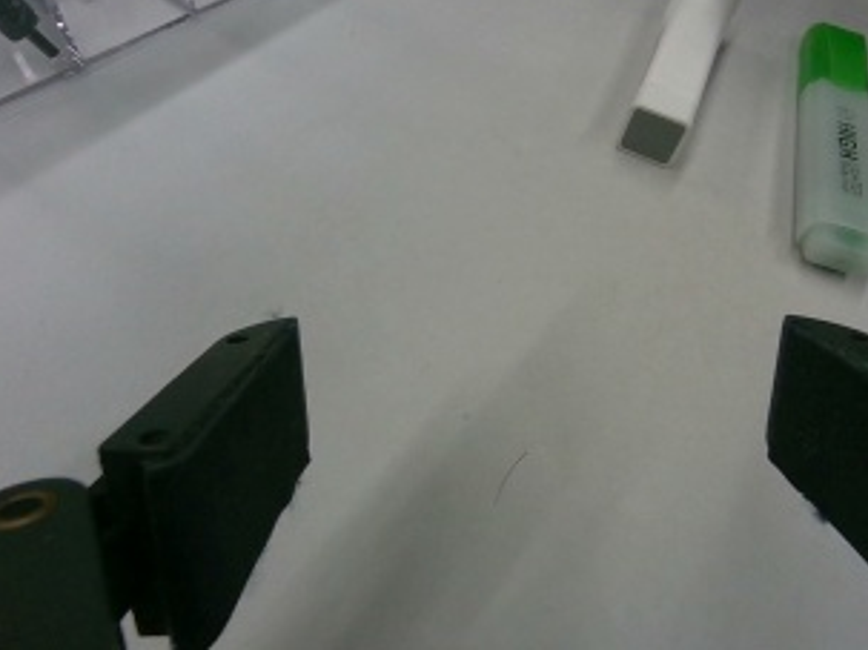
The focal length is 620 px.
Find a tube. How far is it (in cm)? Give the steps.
Location: (677, 55)
Edge pixels: (657, 51), (711, 71)
Size in pixels = √((711 - 657)² + (71 - 51)²) = 58 px
Actual size ≈ 1.9 cm
Depth = focal length · actual size / size in pixels = 620 · 1.9 / 58 = 20.3 cm
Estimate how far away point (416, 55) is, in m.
0.22
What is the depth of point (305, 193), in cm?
18.1
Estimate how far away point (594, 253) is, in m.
0.18
